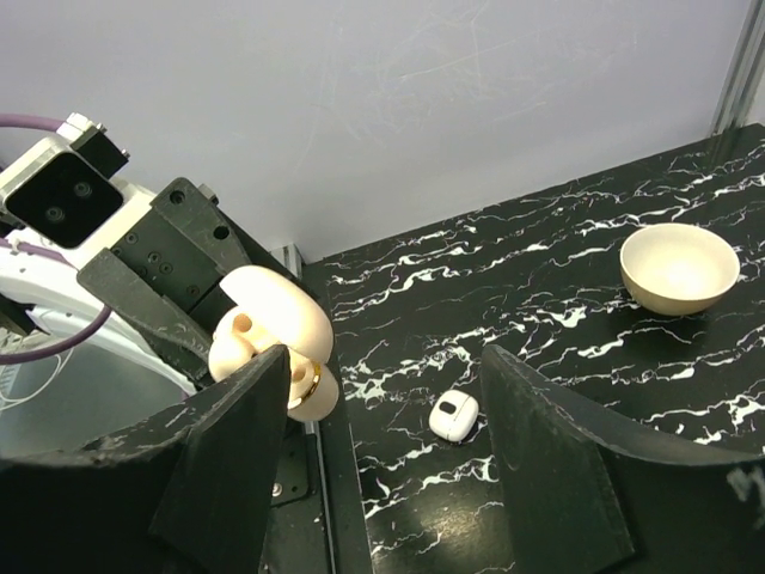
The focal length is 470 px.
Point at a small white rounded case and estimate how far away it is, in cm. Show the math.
Position in the image: (454, 414)
Endpoints: (442, 438), (465, 392)
Size in the image = √((465 - 442)² + (438 - 392)²) = 51 px
Physical size ≈ 5.5 cm
Distance from the camera = focal length × physical size / size in the image = 470 × 5.5 / 51 = 50.7 cm
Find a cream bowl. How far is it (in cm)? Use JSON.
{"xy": [678, 267], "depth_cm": 54.2}
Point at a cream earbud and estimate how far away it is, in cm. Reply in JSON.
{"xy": [242, 339], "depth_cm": 16.8}
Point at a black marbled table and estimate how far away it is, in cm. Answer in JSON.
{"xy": [562, 300], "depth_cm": 58.5}
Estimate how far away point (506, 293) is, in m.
0.61
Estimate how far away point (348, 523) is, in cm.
47.4
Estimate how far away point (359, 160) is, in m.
0.68
